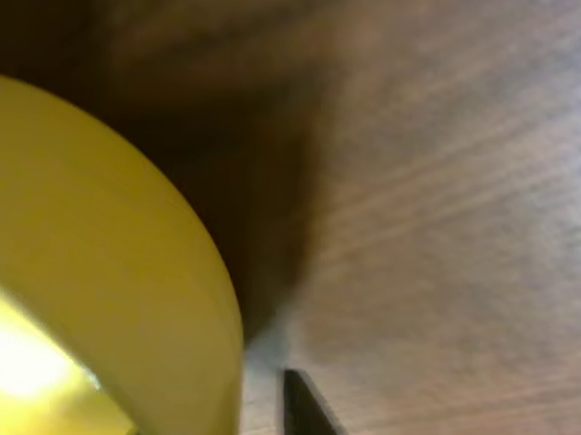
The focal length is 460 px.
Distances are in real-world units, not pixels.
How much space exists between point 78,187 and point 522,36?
0.061 m

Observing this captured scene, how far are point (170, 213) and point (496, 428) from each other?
8.1cm

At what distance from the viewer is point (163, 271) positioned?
6.2 centimetres

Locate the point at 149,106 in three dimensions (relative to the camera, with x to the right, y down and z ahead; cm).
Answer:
(-2.5, -1.9, 7.7)

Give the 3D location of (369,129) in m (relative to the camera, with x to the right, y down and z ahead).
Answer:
(0.012, -0.014, 0.073)

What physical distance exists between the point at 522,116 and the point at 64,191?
63 mm

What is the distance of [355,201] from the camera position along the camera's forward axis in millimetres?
79

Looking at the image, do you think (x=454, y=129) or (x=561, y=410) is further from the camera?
(x=561, y=410)

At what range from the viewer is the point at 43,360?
0.366 ft

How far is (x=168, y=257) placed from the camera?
0.064m

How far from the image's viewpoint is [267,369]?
0.104 m

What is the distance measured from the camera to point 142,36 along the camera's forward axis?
0.234 feet

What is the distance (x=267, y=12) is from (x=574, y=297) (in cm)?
6.7

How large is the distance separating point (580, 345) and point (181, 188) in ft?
0.247

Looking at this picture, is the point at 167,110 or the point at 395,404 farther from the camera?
the point at 395,404

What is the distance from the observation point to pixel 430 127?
0.234ft

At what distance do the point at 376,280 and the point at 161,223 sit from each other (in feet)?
0.137

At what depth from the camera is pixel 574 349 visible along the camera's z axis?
86 mm

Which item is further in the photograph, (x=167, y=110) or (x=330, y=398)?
(x=330, y=398)

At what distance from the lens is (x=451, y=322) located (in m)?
0.088

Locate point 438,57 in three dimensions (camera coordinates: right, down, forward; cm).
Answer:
(2.0, -2.2, 6.6)
